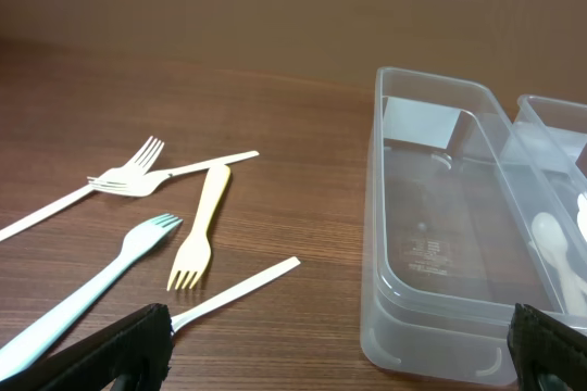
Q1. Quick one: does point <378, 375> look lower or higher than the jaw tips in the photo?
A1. lower

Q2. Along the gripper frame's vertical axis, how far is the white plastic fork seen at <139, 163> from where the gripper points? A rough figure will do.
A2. down 0.05m

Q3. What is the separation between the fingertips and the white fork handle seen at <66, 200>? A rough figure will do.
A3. 0.33m

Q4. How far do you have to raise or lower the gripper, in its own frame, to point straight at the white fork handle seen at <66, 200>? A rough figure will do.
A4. down 0.07m

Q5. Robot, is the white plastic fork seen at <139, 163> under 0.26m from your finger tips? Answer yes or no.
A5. no

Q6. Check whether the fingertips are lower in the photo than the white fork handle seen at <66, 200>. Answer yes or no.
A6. yes

